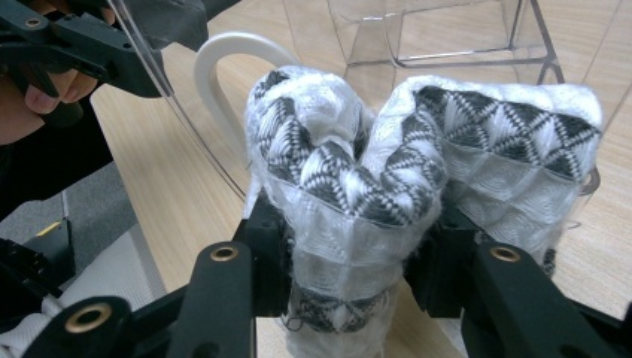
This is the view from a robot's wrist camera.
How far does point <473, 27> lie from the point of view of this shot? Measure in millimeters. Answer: 259 mm
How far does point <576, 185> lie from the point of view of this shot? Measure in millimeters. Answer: 70 mm
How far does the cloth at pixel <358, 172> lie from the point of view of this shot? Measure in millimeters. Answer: 62 mm
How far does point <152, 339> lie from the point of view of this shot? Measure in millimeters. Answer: 61 mm
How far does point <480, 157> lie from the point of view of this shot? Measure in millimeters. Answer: 74 mm
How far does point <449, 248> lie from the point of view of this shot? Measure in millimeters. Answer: 70 mm
